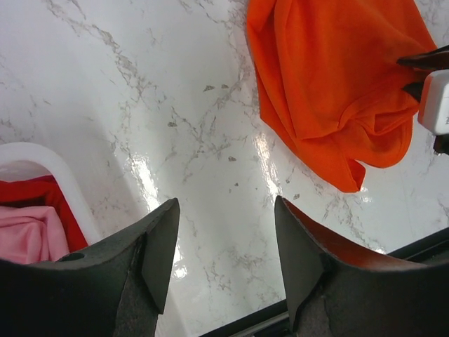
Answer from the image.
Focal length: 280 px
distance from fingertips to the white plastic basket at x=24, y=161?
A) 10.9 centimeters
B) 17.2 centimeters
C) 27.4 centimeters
B
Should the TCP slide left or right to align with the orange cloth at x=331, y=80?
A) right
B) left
A
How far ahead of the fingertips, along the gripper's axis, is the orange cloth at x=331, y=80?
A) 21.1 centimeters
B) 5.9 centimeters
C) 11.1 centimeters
A
